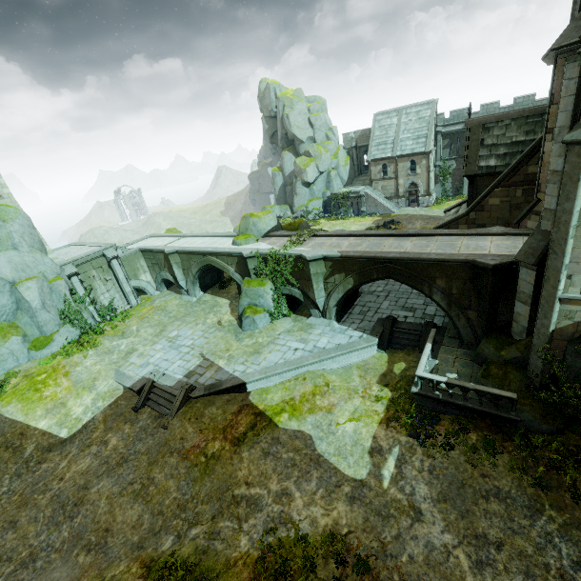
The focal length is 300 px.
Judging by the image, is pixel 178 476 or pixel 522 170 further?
pixel 522 170

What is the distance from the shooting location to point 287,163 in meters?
52.3

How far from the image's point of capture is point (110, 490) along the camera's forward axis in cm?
1391

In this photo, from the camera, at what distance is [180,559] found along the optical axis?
36.1 feet

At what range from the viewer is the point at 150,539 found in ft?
40.5

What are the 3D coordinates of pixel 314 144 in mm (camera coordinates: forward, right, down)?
(48243, 3887, -23395)

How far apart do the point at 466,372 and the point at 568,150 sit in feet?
32.1

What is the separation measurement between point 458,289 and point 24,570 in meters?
21.8

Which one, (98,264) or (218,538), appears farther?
(98,264)

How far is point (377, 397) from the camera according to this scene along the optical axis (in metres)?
15.6

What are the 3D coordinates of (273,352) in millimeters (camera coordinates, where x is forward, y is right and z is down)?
(18862, -1024, 3818)

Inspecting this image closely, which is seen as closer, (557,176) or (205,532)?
(557,176)

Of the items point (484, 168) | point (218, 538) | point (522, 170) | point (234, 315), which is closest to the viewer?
point (218, 538)

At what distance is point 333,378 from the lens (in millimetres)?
17235

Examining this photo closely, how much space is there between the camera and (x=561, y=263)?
1013cm

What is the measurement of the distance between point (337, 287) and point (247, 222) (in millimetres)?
10309

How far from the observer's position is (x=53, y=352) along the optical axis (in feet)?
72.7

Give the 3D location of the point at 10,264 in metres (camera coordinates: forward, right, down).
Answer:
(20.76, -19.11, -1.82)

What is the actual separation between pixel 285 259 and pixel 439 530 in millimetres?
15068

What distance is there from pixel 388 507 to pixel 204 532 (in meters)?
7.16

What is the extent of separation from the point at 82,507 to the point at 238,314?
13010 mm

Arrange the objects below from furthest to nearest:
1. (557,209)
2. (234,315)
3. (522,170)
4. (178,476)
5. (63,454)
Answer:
(234,315) > (522,170) > (63,454) > (178,476) > (557,209)

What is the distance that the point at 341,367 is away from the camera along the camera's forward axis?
17.9 metres
